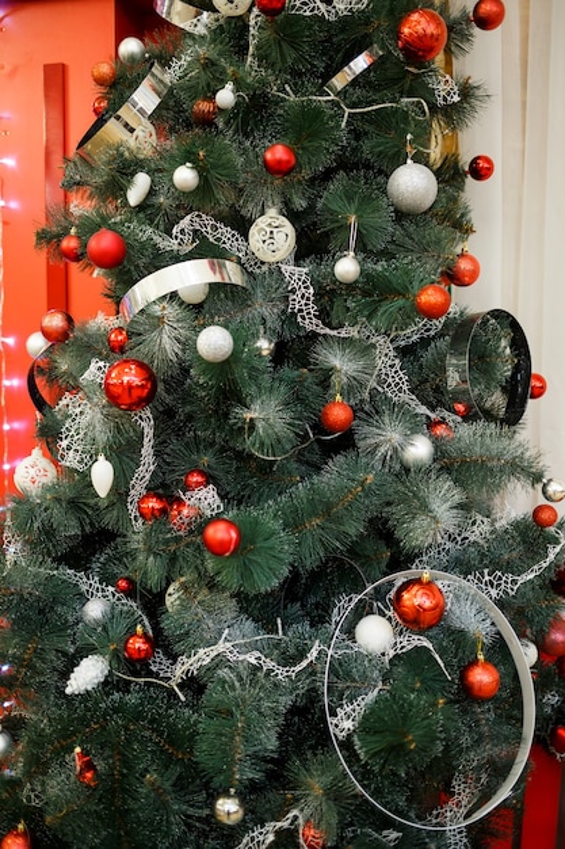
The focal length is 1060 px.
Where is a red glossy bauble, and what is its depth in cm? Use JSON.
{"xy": [419, 604], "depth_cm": 155.2}
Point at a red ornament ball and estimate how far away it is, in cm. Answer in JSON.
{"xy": [422, 35], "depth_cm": 168.2}
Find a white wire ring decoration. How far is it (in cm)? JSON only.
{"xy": [522, 681], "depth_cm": 163.2}
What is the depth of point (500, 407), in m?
2.099
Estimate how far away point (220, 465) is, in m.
1.853
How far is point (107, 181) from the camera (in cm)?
197.6
